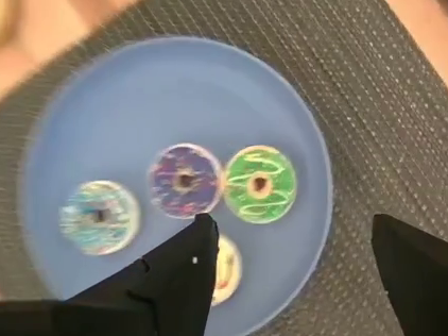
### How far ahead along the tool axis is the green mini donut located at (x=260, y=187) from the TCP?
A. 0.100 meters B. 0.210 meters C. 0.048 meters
A.

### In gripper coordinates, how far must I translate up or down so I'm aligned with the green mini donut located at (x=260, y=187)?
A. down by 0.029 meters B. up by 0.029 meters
A.

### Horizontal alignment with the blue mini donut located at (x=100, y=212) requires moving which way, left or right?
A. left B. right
A.

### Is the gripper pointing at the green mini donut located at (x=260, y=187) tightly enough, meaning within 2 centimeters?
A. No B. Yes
A.

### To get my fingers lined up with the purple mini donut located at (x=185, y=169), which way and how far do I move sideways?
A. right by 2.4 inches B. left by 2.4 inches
B.

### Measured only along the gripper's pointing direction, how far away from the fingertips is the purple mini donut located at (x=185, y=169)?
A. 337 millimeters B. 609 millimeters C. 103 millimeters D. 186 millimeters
C.

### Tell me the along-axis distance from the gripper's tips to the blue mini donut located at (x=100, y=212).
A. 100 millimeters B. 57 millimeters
A.

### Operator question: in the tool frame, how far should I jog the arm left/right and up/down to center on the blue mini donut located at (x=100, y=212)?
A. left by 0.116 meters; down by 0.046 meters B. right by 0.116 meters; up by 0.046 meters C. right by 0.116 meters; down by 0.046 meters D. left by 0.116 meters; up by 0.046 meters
A.

